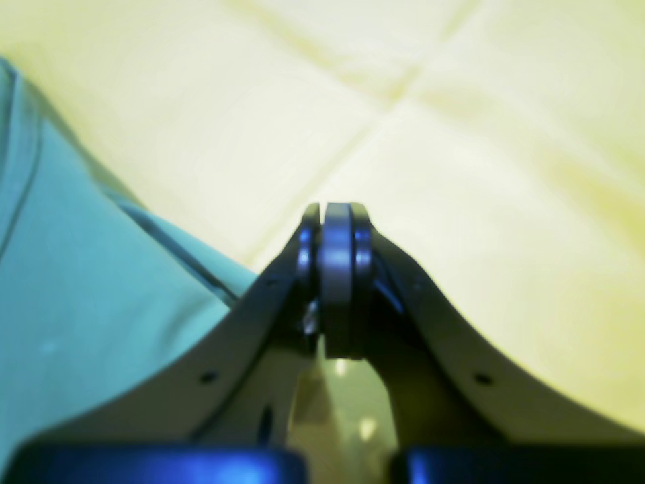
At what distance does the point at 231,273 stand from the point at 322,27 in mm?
155

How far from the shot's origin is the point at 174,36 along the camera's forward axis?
8.64 inches

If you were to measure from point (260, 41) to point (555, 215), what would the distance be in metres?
0.195

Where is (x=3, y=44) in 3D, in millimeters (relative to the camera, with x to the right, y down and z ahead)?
(-183, -113, 218)

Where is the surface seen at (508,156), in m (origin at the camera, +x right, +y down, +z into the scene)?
(0.105, -0.048, 0.202)

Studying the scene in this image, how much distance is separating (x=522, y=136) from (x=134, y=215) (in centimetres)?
21.7

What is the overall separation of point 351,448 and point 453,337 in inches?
5.28

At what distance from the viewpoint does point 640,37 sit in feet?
0.717

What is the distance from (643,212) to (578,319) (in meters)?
0.073

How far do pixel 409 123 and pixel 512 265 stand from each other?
0.097 metres

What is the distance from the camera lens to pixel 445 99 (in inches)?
8.30

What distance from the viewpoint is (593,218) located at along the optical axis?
0.193m

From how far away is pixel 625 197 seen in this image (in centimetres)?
19.5

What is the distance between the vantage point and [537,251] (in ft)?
0.626

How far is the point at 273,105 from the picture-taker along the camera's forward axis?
21.0cm

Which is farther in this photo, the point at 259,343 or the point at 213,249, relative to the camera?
the point at 213,249

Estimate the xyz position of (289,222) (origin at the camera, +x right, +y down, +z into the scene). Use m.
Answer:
(-0.017, -0.010, 0.196)

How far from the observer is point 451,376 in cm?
5.8

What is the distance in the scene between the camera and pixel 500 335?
7.17 inches

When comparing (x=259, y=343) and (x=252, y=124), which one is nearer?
(x=259, y=343)
